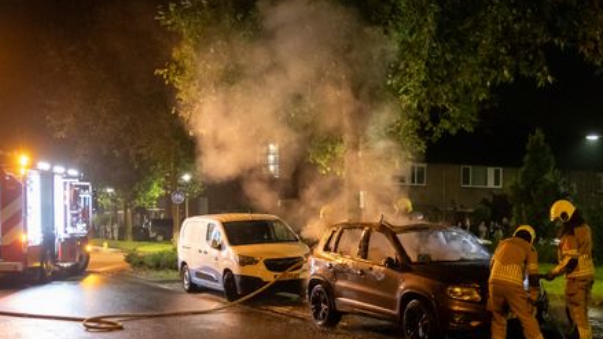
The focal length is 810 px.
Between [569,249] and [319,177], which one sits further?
[319,177]

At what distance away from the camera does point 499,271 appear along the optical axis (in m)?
9.07

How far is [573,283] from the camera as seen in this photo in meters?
9.45

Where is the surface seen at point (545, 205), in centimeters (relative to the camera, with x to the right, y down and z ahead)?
(1021, 149, 3326)

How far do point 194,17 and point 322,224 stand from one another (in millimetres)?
6256

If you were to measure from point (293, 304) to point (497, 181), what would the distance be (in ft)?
121

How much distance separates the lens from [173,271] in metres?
23.9

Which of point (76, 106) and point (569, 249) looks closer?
point (569, 249)

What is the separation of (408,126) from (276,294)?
15.9 ft

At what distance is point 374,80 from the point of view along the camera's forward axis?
59.3ft

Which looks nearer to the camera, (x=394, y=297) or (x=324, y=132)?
(x=394, y=297)

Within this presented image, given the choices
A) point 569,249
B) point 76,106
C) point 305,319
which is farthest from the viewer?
point 76,106

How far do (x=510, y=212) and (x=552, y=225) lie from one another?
9.33 m

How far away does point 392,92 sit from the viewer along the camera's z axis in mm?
18100

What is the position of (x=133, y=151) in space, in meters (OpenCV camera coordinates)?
(-6.19, -0.65, 30.29)

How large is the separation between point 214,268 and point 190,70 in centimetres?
587

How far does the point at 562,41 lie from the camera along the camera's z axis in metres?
16.0

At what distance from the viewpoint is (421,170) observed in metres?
46.9

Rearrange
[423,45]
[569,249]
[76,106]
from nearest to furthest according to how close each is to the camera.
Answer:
[569,249] → [423,45] → [76,106]

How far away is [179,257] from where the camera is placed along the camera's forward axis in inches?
741

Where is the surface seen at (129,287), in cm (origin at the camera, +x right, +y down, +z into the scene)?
(-414, 286, 1964)

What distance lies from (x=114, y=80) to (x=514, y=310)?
2240 centimetres

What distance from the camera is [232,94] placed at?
19.7 meters
